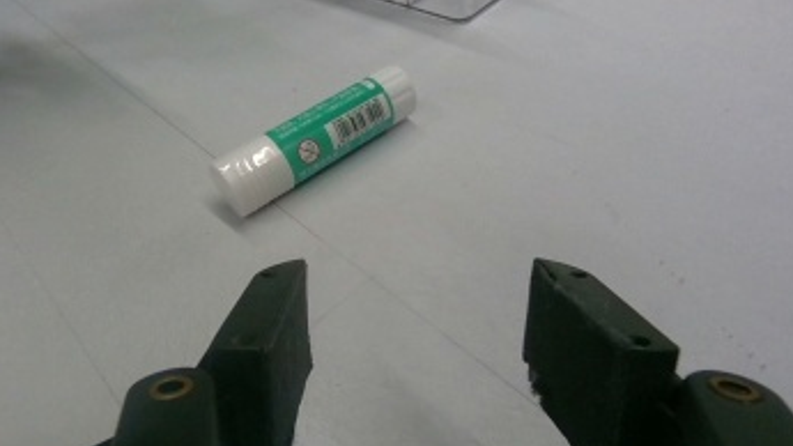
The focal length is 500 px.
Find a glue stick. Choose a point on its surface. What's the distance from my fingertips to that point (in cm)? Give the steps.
Where the fingertips would meet: pixel (412, 309), depth ≈ 11.2 cm
Glue stick: pixel (281, 159), depth ≈ 20.1 cm
Ahead = object depth − fingertip depth = 20.1 − 11.2 = 8.9 cm
Right of the fingertips ≈ -4.6 cm
Down from the fingertips ≈ -5.4 cm
Total distance = √(ahead² + right² + down²) = √(8.9² + (-4.6)² + (-5.4)²) = 11.4 cm
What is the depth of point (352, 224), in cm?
20.3
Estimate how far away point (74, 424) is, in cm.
16.2
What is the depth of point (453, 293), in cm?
17.8
